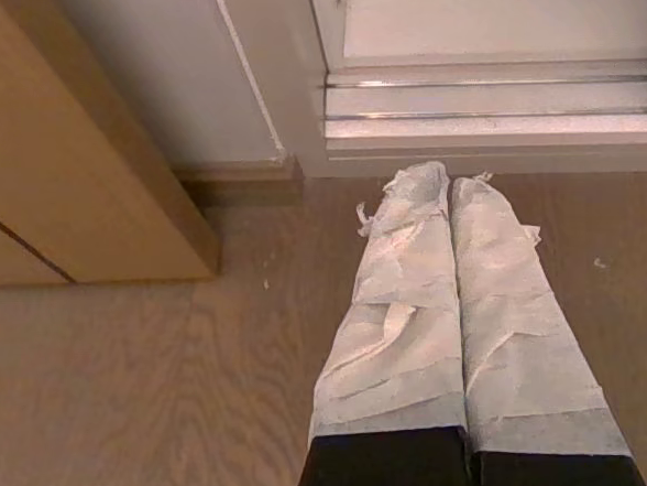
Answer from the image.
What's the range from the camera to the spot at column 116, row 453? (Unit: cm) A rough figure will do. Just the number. 75
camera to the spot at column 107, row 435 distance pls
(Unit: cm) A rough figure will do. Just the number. 75
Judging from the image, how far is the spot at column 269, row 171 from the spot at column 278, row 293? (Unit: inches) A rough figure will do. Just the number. 5
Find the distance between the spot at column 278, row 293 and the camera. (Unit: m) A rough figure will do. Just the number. 0.79
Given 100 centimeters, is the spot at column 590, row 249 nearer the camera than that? Yes.
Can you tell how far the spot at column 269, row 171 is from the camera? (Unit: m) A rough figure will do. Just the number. 0.79
